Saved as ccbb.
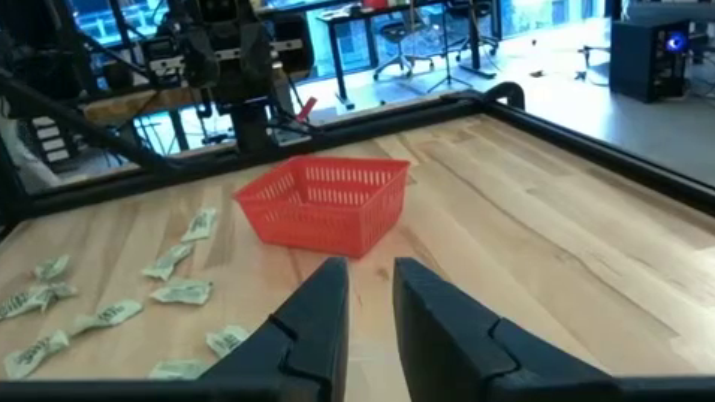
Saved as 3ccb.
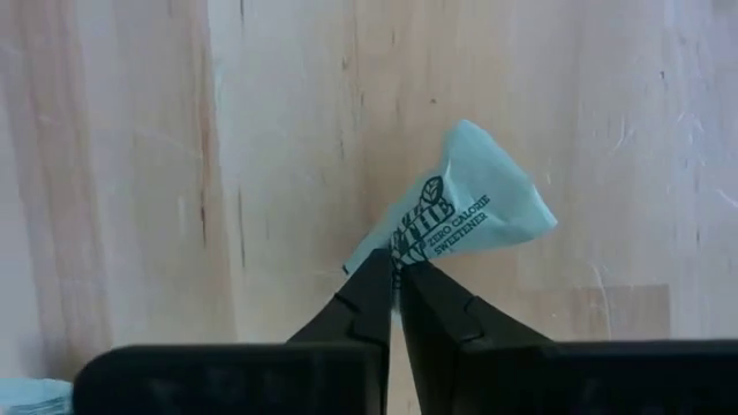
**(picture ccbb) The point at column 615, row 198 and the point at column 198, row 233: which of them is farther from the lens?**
The point at column 198, row 233.

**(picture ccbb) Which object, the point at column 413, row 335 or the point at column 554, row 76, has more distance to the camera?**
The point at column 554, row 76.

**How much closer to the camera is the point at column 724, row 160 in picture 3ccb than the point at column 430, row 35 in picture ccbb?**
458.8 centimetres.

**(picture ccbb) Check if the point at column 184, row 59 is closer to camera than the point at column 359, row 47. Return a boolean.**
True

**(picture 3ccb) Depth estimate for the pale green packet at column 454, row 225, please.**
9.4 centimetres.

